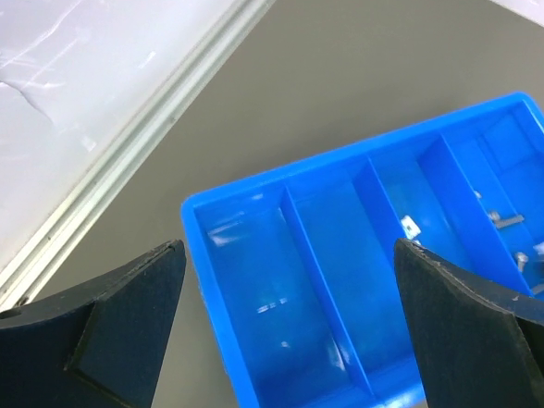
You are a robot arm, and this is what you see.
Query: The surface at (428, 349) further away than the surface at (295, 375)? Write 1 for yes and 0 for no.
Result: 0
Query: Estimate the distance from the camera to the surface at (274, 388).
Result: Approx. 32.0 cm
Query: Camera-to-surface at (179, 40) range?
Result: Approx. 45.0 cm
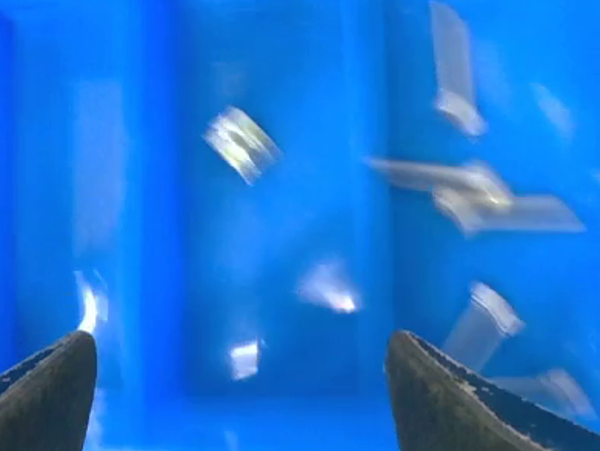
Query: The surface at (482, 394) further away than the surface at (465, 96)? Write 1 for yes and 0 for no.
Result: 0
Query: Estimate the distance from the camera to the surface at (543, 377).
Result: Approx. 23.9 cm
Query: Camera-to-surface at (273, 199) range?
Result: Approx. 26.0 cm
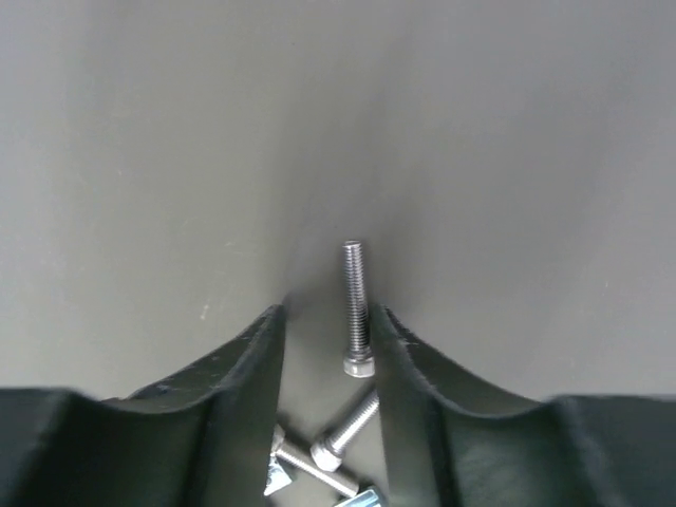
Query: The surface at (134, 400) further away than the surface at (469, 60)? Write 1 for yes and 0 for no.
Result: 0
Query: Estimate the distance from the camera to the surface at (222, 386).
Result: Approx. 7.6 cm
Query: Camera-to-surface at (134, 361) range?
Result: Approx. 15.6 cm
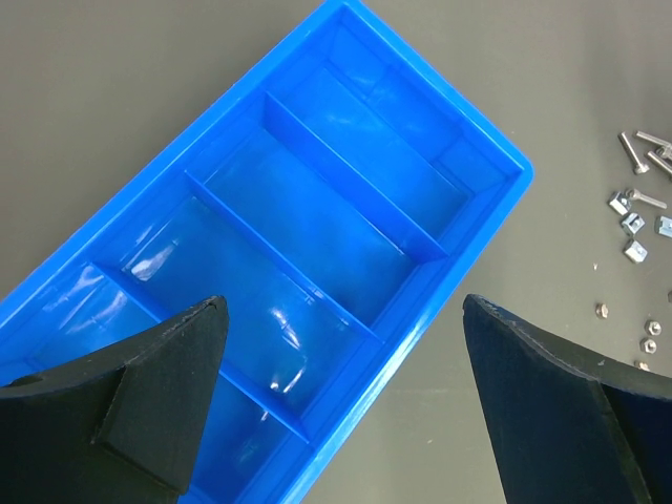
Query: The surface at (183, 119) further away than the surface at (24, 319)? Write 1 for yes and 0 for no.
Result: 1
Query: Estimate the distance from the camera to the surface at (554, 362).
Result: Approx. 8.5 cm
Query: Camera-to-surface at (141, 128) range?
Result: Approx. 33.0 cm
